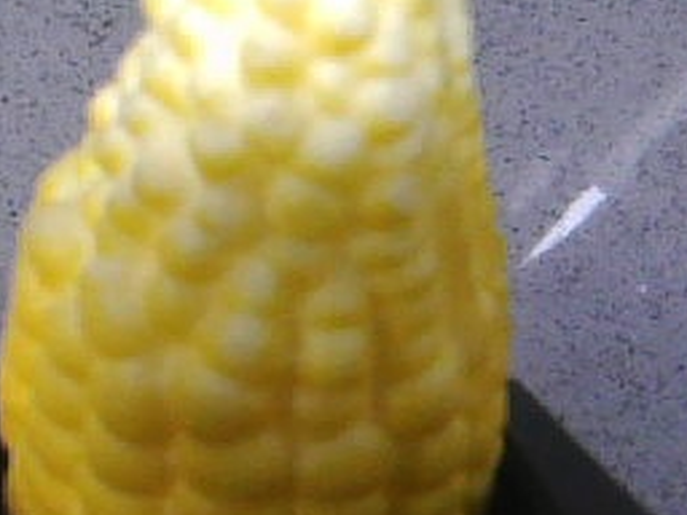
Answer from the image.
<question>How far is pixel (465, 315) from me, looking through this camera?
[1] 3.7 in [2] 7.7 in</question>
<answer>[1] 3.7 in</answer>
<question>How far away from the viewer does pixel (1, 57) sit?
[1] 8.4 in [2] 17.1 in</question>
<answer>[2] 17.1 in</answer>
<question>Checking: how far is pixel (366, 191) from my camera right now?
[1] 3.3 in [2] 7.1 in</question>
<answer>[1] 3.3 in</answer>
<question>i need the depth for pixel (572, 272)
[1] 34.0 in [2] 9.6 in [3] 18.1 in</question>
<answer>[3] 18.1 in</answer>
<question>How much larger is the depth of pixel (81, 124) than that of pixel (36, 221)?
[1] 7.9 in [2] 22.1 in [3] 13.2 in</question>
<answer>[3] 13.2 in</answer>
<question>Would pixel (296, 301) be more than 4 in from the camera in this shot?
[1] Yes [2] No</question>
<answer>[2] No</answer>
